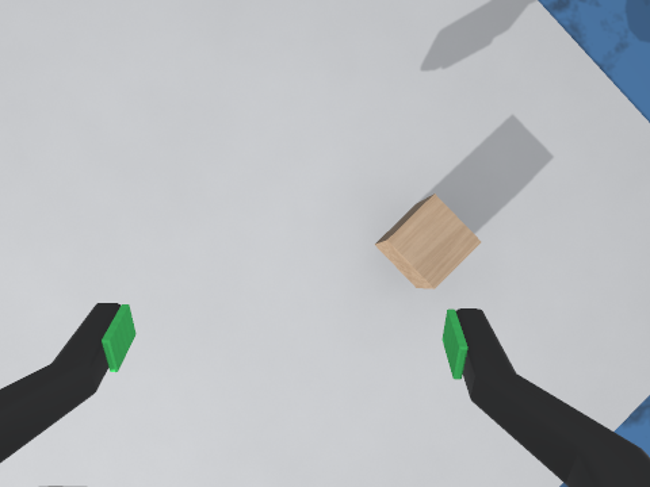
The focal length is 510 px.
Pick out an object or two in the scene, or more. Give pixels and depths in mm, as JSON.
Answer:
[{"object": "cube", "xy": [428, 242], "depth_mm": 197}]

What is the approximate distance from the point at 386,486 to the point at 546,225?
13.3 centimetres

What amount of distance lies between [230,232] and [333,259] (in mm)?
46

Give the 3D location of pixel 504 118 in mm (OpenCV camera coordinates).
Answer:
(80, -56, 232)

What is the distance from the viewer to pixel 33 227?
20.9 centimetres

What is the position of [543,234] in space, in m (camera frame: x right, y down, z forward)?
(0.097, -0.004, 0.229)

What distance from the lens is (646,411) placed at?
0.229 metres

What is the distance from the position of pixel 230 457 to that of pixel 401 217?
12.5cm

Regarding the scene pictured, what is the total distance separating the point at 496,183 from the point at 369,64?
77 millimetres

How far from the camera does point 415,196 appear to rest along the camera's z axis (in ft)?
0.739

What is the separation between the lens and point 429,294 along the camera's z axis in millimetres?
223

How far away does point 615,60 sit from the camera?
0.239 meters

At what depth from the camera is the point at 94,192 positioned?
212mm

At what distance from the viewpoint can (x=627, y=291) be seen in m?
0.231

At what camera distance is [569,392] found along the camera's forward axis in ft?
0.739
